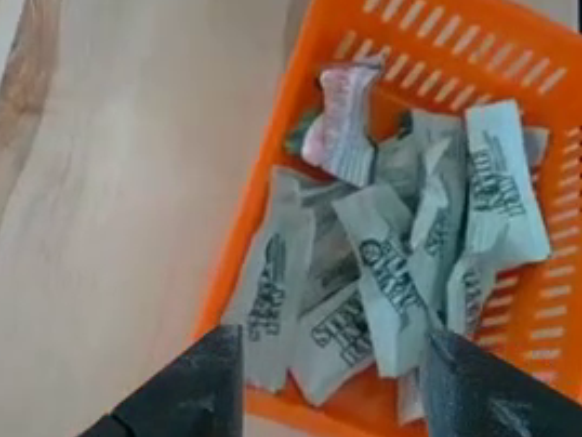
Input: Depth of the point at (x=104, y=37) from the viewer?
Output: around 251 mm
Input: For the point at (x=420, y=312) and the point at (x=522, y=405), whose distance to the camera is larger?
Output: the point at (x=420, y=312)
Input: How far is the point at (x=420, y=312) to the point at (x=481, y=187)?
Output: around 55 mm
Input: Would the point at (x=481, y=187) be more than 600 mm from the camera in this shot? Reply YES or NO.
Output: NO
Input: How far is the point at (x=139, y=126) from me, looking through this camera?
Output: around 245 mm
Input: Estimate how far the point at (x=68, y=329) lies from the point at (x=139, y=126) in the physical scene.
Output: around 74 mm
